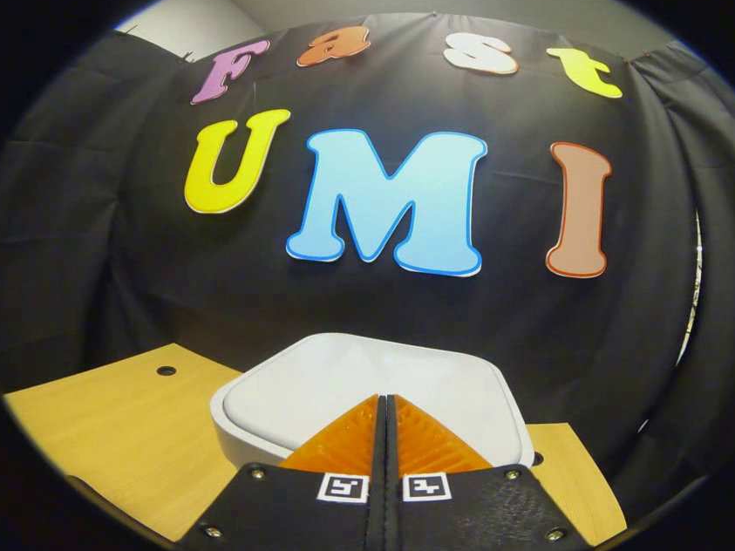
> Using depth, how far is the surface at (438, 111) from the surface at (172, 298)?
824 millimeters.
> What's the depth of the surface at (507, 269) in this frame?
437 millimeters.
> Need to know the nearer one: the surface at (172, 298) or the surface at (438, 111).
The surface at (438, 111).
> How far does the camera sit from the surface at (547, 267)?
421 millimeters.
